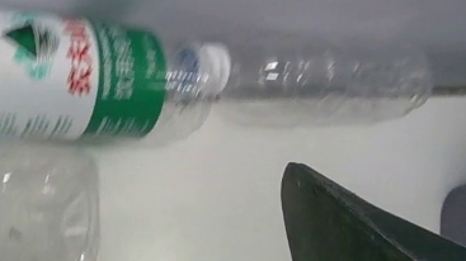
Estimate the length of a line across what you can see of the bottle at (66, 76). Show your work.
Actual size ~ 6.0 cm
Edge pixels: (60, 139), (73, 18)
Size in the image = sqrt((73 - 60)**2 + (139 - 18)**2) = 122 px
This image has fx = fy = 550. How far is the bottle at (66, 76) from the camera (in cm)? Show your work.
Distance = focal length * actual size / size in the image = 550 * 6.0 / 122 = 27.0 cm
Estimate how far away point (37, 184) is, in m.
0.30
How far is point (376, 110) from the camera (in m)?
0.43
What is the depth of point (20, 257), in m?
0.28
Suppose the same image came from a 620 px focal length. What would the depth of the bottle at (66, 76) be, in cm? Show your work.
Distance = focal length * actual size / size in the image = 620 * 6.0 / 122 = 30.5 cm
